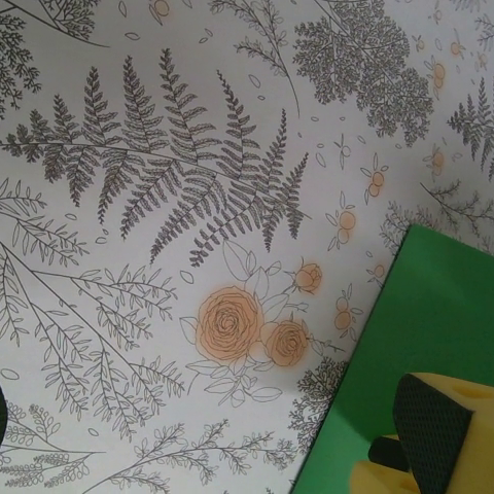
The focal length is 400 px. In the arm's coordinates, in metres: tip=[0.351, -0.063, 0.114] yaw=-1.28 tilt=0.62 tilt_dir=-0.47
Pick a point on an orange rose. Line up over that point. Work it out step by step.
Orange rose: at (230, 323)
Spot straight below the gripper: (100, 321)
Error right in the picture ~ 0.069 m
Error up in the picture ~ -0.008 m
Picture right, in the arm's axes = (cos(yaw), sin(yaw)) = (cos(-1.28), sin(-1.28)) = (0.287, -0.958)
Picture up, in the arm's axes = (-sin(yaw), cos(yaw)) = (0.958, 0.287)
Move = error right * picture right + error up * picture up = 0.069 * (0.287, -0.958) + (-0.008) * (0.958, 0.287) = (0.012, -0.068) m
New position = tip + move = (0.351, -0.063) + (0.012, -0.068) = (0.363, -0.131) m
Distance to move = sqrt(0.012**2 + (-0.068)**2) = 0.069 m
Lined up already (within 0.02 m)? 0.069 >= 0.02, so no
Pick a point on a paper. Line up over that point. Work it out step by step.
Paper: at (138, 210)
Spot straight below the gripper: (100, 321)
Error right in the picture ~ 0.018 m
Error up in the picture ~ 0.051 m
Picture right, in the arm's axes = (cos(yaw), sin(yaw)) = (cos(-1.28), sin(-1.28)) = (0.287, -0.958)
Picture up, in the arm's axes = (-sin(yaw), cos(yaw)) = (0.958, 0.287)
Move = error right * picture right + error up * picture up = 0.018 * (0.287, -0.958) + 0.051 * (0.958, 0.287) = (0.054, -0.003) m
New position = tip + move = (0.351, -0.063) + (0.054, -0.003) = (0.405, -0.066) m
Distance to move = sqrt(0.054**2 + (-0.003)**2) = 0.054 m
Lined up already (within 0.02 m)? 0.054 >= 0.02, so no
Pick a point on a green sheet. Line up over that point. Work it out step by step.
Green sheet: at (442, 318)
Spot straight below the gripper: (100, 321)
Error right in the picture ~ 0.209 m
Error up in the picture ~ -0.016 m
Picture right, in the arm's axes = (cos(yaw), sin(yaw)) = (cos(-1.28), sin(-1.28)) = (0.287, -0.958)
Picture up, in the arm's axes = (-sin(yaw), cos(yaw)) = (0.958, 0.287)
Move = error right * picture right + error up * picture up = 0.209 * (0.287, -0.958) + (-0.016) * (0.958, 0.287) = (0.045, -0.205) m
New position = tip + move = (0.351, -0.063) + (0.045, -0.205) = (0.396, -0.268) m
Distance to move = sqrt(0.045**2 + (-0.205)**2) = 0.210 m
Lined up already (within 0.02 m)? 0.210 >= 0.02, so no
